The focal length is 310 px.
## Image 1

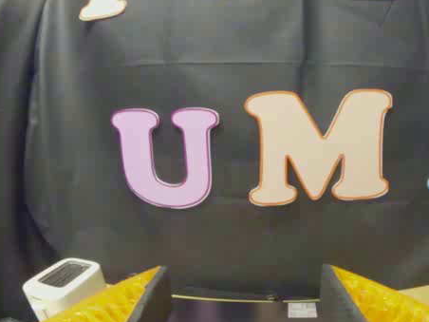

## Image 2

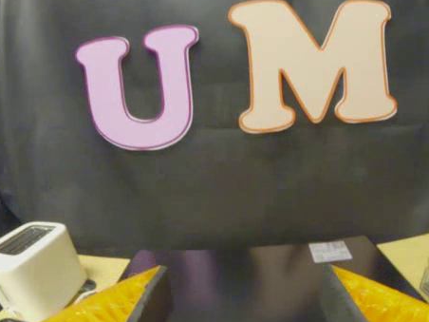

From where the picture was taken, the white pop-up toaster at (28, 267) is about 43 cm away.
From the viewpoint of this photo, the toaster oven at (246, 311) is 27 cm away.
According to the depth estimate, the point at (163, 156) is 69 cm from the camera.
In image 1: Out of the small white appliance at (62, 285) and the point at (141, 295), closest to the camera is the point at (141, 295).
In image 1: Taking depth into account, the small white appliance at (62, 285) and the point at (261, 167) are 58 cm apart.
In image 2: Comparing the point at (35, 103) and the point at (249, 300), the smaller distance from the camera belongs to the point at (249, 300).
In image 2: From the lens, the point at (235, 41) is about 60 cm away.
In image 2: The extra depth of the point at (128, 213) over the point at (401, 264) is 18 cm.
